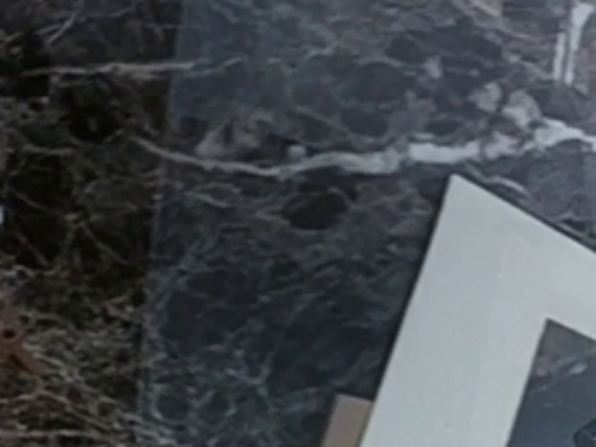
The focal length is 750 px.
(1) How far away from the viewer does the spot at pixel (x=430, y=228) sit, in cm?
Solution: 19.0 cm, roughly.
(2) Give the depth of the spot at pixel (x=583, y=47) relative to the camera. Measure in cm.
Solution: The depth is 21.7 cm.
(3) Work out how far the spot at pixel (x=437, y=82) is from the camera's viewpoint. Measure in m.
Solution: About 0.188 m.
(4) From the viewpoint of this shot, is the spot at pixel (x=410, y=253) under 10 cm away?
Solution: Nope.
